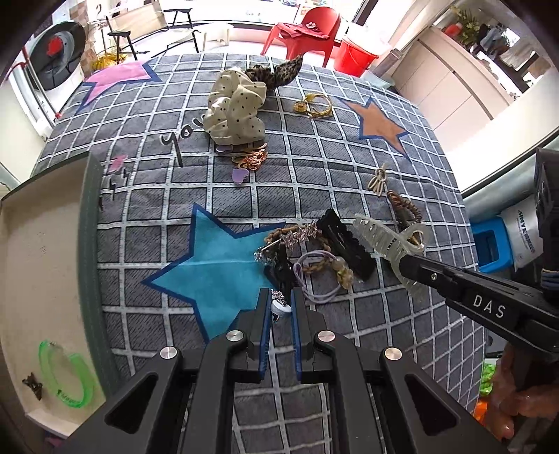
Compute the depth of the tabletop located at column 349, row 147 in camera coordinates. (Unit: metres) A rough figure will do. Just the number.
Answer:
0.27
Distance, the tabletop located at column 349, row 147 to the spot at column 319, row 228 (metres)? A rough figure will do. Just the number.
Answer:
0.14
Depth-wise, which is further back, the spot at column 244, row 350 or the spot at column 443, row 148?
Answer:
spot at column 443, row 148
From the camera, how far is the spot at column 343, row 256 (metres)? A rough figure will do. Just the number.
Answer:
0.21
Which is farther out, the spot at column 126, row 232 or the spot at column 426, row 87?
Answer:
spot at column 426, row 87
